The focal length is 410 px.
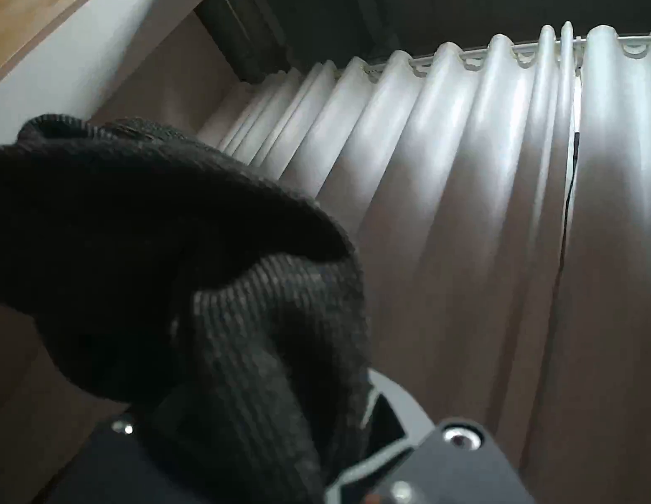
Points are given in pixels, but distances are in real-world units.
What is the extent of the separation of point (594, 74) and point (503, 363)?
3.466 feet

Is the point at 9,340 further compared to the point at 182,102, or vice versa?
the point at 182,102

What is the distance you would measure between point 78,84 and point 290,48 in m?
1.774

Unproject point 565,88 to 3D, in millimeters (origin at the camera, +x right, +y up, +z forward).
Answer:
(800, 537, 1284)

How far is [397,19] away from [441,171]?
3.289 metres

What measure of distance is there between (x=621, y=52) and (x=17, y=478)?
8.777 ft

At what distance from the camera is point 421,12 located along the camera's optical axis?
3.715 m

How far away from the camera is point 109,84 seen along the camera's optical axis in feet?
3.196

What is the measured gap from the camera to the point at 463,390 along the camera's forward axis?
89.4 centimetres

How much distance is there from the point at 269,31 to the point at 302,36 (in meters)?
0.851

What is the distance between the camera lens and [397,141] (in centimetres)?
146.9

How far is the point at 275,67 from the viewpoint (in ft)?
8.055

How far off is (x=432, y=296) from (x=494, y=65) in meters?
0.968

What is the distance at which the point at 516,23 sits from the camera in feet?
11.489

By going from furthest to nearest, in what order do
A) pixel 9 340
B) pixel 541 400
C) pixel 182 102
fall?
pixel 182 102
pixel 9 340
pixel 541 400

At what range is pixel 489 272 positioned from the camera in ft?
3.407

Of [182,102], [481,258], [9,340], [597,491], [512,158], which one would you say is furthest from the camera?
[182,102]

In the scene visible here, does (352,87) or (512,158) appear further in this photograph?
(352,87)

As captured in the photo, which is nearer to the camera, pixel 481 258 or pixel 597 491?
pixel 597 491

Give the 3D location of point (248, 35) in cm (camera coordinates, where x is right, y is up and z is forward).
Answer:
(-45.0, 130.3, 231.8)

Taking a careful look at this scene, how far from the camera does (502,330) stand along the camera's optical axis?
0.935 m

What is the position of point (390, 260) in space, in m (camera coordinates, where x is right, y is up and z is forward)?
(0.190, -0.025, 1.189)

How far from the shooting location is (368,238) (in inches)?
49.92
